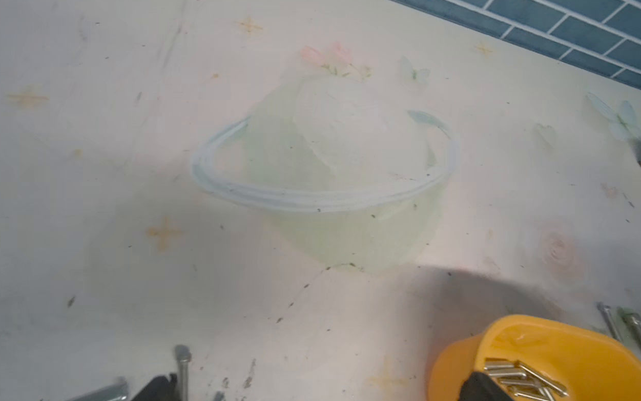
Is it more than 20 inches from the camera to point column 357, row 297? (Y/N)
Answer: N.
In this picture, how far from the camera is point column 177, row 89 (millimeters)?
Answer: 281 millimeters.
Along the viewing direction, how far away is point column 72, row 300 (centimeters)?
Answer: 20.5 centimeters.
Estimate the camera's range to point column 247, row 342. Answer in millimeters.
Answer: 230 millimeters.
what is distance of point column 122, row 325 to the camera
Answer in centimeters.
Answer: 20.9 centimeters.
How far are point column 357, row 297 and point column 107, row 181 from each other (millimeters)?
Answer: 195 millimeters.
